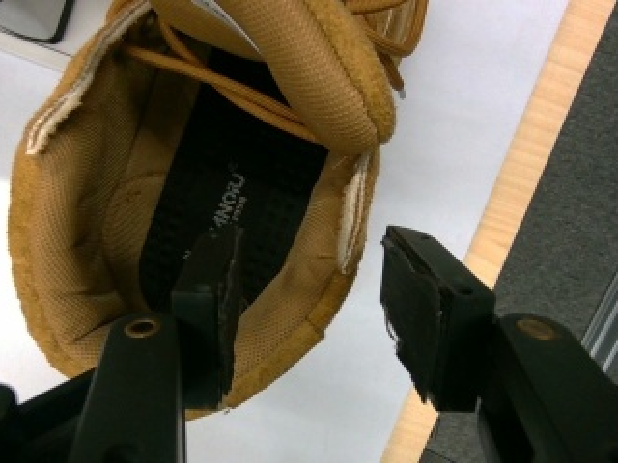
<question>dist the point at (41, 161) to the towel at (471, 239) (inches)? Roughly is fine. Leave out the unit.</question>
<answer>No towel in view.</answer>
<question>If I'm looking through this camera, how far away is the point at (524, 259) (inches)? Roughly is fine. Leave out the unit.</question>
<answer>38</answer>
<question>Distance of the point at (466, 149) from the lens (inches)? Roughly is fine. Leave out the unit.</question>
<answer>10</answer>
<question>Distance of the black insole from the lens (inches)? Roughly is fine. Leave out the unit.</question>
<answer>8</answer>
